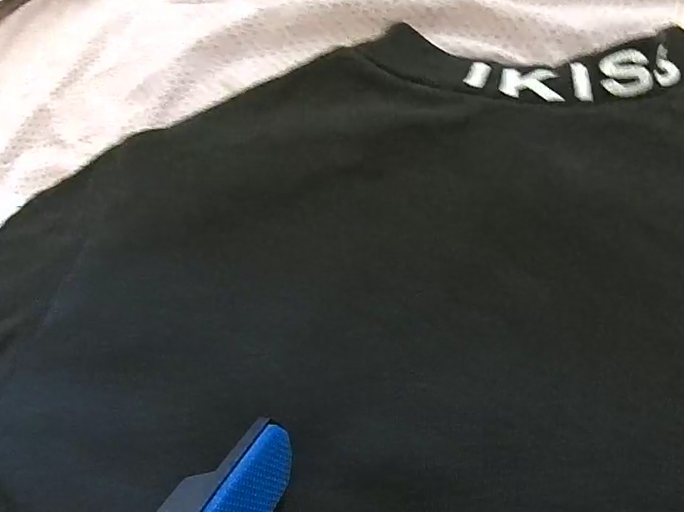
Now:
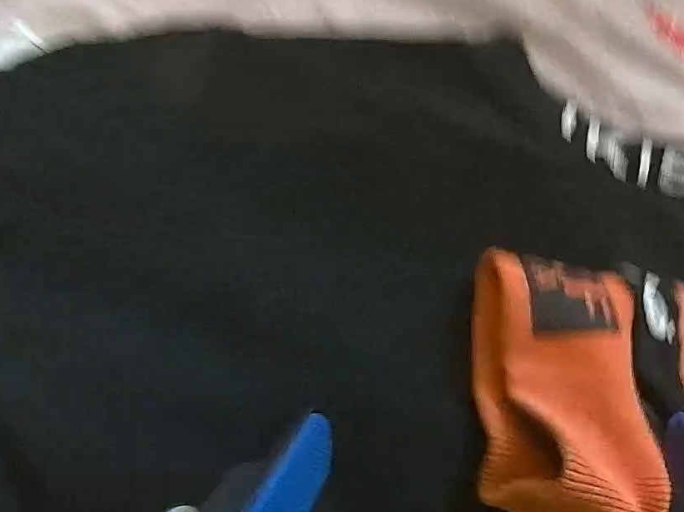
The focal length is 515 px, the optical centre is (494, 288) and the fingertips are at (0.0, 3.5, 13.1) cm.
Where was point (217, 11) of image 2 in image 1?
[148, 124]
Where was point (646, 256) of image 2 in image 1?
[609, 168]
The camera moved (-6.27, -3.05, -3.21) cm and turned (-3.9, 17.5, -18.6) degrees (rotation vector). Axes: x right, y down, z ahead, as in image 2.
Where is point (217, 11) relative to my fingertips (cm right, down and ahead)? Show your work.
Match in image 1: (148, 124)
Lens distortion: too large to triangulate
Depth by eye ≈ 15.9 cm
Right of the camera ≈ -10.9 cm
Down from the camera ≈ -10.9 cm
From the fingertips = (right, down, depth) − fingertips = (-10.9, -10.9, 15.9) − (0.0, 3.5, 13.1) = (-10.9, -14.4, 2.8) cm
Would the fingertips close on that exact spot? no
